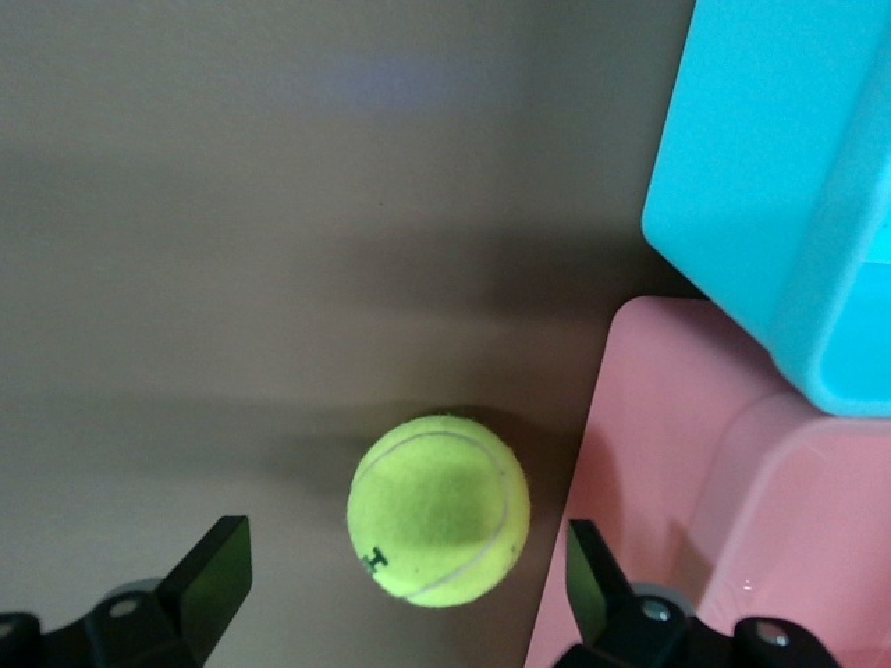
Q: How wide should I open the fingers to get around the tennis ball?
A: About 6.3cm.
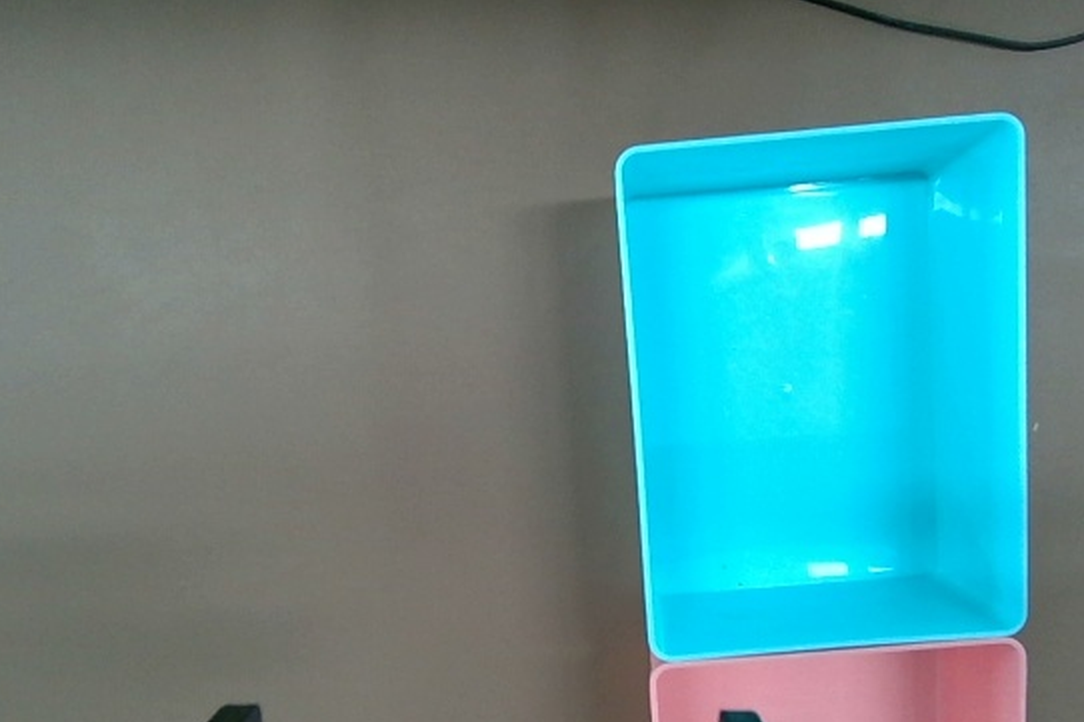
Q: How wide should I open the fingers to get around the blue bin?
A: About 25.1cm.
